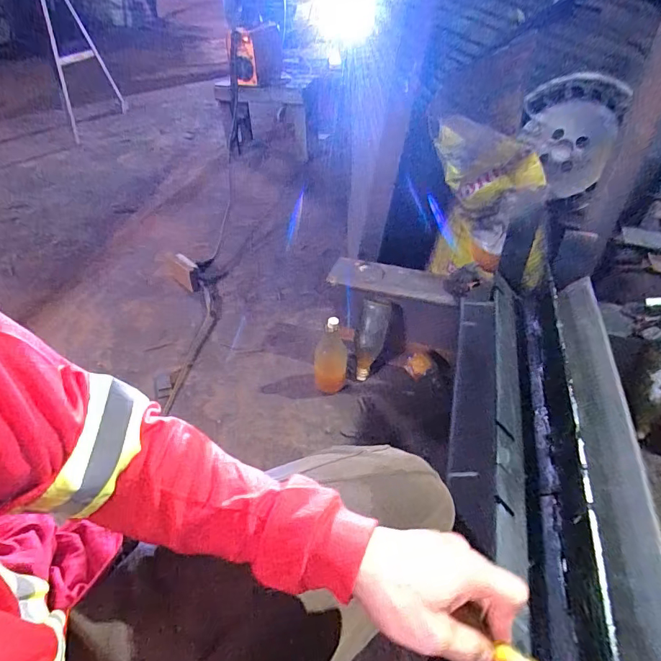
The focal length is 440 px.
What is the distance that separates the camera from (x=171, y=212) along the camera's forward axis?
1515 millimetres

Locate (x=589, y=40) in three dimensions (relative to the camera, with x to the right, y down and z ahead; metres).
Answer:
(0.685, -0.767, 1.153)

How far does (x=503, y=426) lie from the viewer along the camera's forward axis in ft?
1.711

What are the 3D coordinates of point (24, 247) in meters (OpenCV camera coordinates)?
(-1.035, -0.282, 1.474)

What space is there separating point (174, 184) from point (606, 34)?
1.431 metres

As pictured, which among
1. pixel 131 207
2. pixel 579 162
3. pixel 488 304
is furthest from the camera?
pixel 131 207

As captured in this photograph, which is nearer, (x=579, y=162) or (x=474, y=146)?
(x=474, y=146)

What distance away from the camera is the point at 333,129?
1908mm

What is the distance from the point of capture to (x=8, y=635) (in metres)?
0.226

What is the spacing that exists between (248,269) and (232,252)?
97 mm

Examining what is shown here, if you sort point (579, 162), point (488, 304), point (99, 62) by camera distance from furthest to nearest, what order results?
point (99, 62) → point (579, 162) → point (488, 304)

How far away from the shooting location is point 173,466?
311mm

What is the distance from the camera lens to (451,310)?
0.911 meters

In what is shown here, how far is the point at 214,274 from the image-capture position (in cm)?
125.6

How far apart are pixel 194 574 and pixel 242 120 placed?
2.042 m

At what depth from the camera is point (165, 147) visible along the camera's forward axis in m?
1.936

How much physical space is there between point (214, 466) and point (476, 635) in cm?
21.2

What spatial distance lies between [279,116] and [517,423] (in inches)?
71.41

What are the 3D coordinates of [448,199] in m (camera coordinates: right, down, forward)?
(0.276, -0.306, 1.015)

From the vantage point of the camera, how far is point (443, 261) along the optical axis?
1.149 metres

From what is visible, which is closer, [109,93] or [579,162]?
[579,162]

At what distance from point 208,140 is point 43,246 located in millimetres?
966
